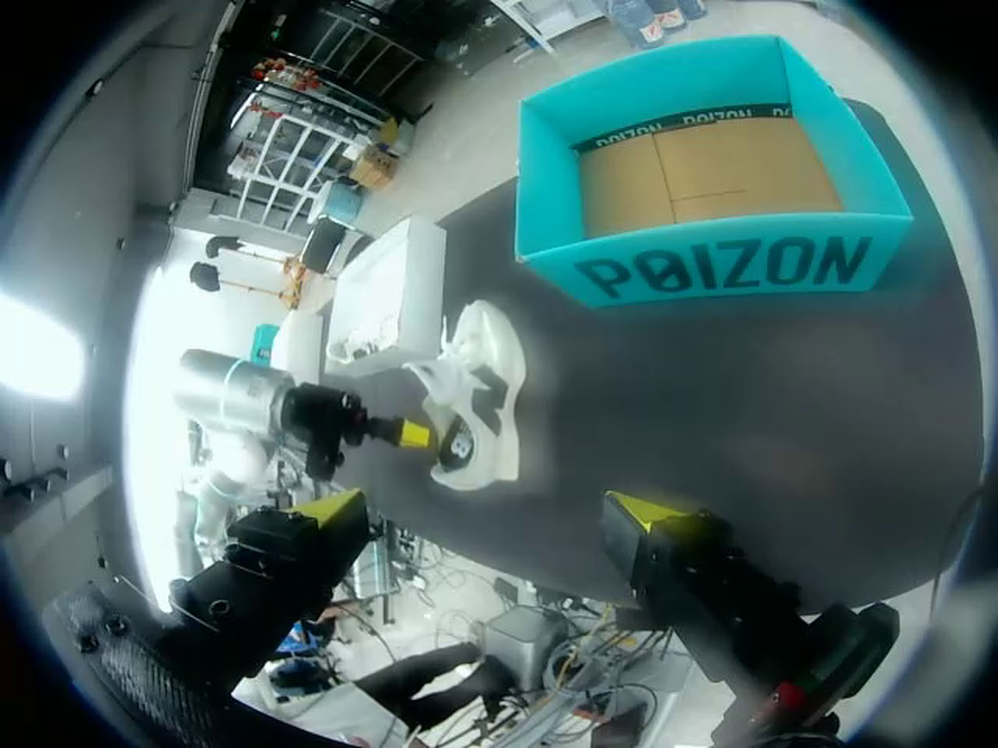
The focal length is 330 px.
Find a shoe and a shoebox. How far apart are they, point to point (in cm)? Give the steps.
Shoe: at (473, 385), depth ≈ 45.1 cm
Shoebox: at (694, 170), depth ≈ 31.9 cm
Difference in the image plane ≈ 42.1 cm
Depth difference = 45.1 - 31.9 = 13.2 cm
Total distance = sqrt(difference in the image plane^2 + depth difference^2) = sqrt(42.1^2 + 13.2^2) = 44.1 cm
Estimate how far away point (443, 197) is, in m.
2.077
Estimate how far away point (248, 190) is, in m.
3.145
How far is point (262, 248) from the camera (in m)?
3.610
